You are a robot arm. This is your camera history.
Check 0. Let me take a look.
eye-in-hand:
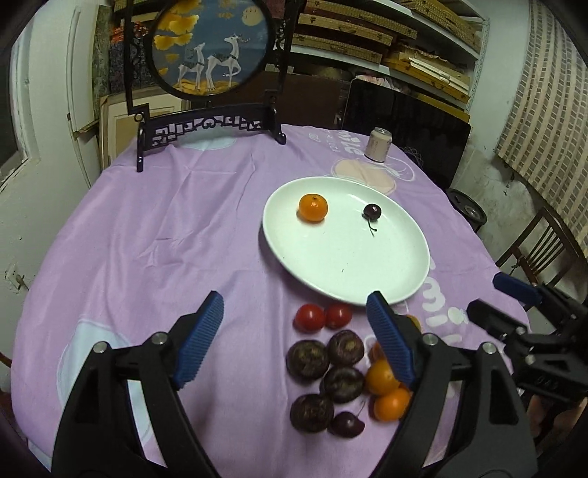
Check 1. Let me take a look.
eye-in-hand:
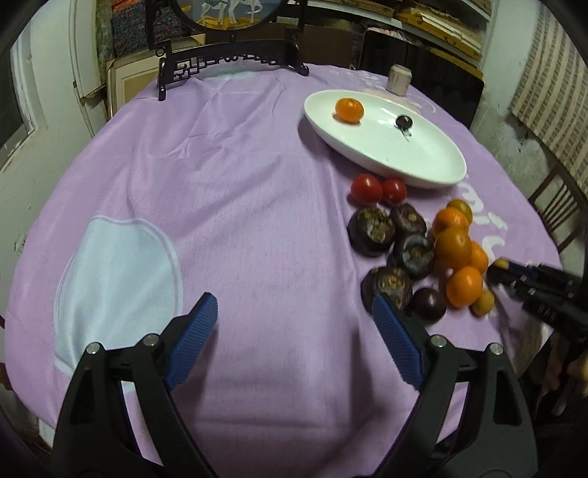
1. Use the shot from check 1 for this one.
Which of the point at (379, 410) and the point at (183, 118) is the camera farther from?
the point at (183, 118)
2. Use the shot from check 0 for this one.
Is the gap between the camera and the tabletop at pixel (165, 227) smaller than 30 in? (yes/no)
yes
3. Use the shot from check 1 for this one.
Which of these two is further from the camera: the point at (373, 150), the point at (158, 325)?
the point at (373, 150)
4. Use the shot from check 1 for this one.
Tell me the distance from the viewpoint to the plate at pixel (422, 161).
11.0 in
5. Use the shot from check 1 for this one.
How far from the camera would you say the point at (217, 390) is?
4.1 in
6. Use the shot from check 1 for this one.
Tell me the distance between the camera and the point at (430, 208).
8.9 in
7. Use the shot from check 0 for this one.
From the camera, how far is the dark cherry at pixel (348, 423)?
5.6 in
